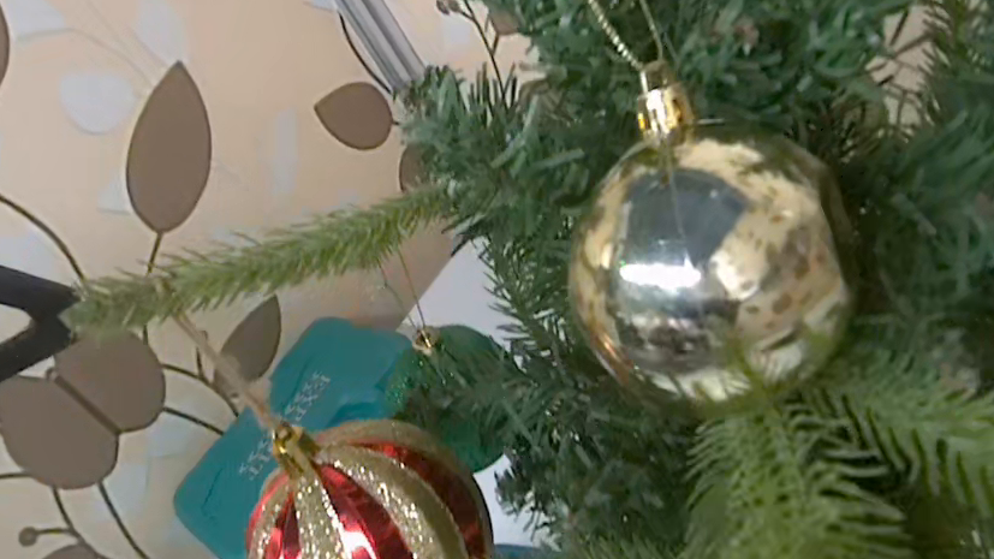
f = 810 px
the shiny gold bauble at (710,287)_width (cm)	5.5
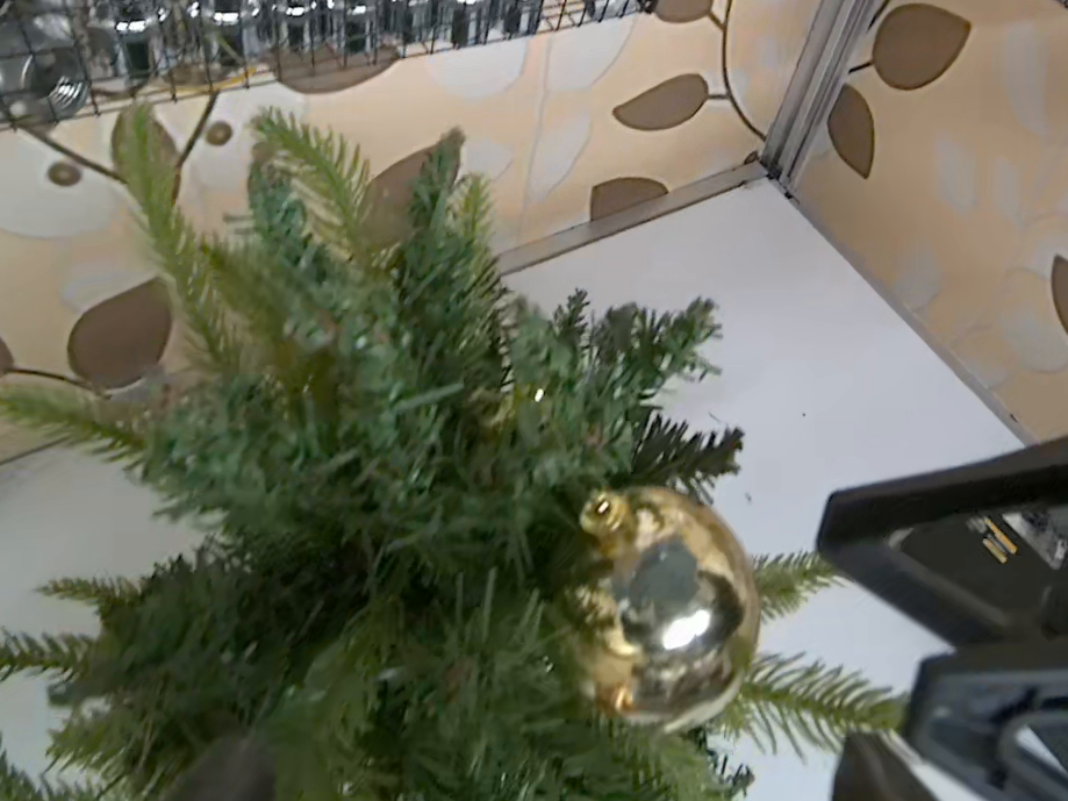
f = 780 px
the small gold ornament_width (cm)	4.5
